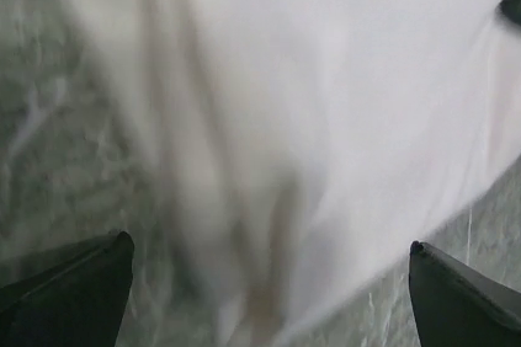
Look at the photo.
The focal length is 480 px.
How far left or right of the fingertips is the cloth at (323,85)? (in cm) 2.1 to the right
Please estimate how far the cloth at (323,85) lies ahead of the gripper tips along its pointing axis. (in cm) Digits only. 9.5
